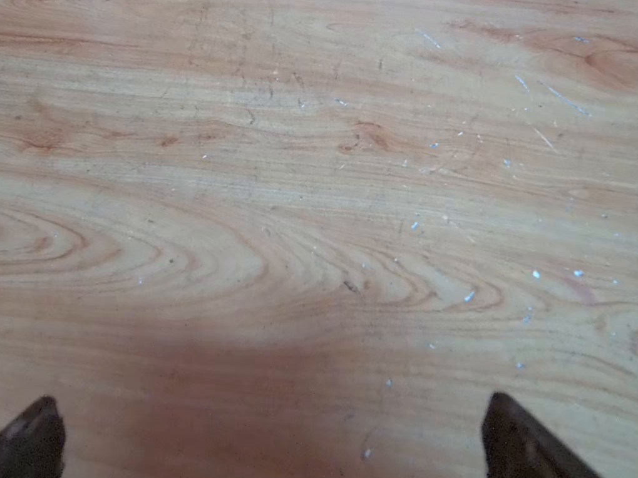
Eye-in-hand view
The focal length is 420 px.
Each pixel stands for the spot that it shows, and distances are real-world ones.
point (92, 233) to point (206, 211) straight line: 0.055 m
point (514, 408) depth value: 0.094 m
distant one of point (396, 268), point (345, 56): point (345, 56)
distance point (390, 137) to point (0, 176): 0.210 m
point (390, 137) distance from lens: 0.238 m
point (0, 176) depth from viewpoint: 0.199 m
point (206, 211) observed depth: 0.202 m
